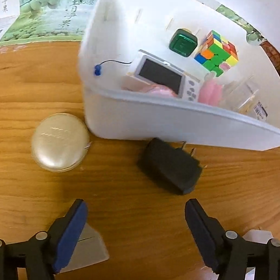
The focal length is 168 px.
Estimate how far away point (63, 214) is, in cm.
13.5
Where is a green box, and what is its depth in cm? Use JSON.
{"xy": [183, 42], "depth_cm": 20.4}
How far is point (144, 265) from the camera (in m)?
0.14
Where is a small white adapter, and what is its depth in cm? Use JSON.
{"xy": [87, 248], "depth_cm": 11.0}
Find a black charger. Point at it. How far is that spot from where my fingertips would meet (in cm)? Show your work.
Where the fingertips would meet: pixel (134, 202), depth ≈ 13.1 cm
Black charger: pixel (169, 165), depth ≈ 15.1 cm
Ahead = object depth - fingertip depth = 15.1 - 13.1 = 2.0 cm
Right of the fingertips ≈ 3.2 cm
Down from the fingertips ≈ -2.9 cm
Straight-line distance = √(ahead² + right² + down²) = √(2.0² + 3.2² + (-2.9)²) = 4.8 cm
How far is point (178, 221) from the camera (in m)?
0.16
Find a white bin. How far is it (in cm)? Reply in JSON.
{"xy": [161, 117], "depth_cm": 11.3}
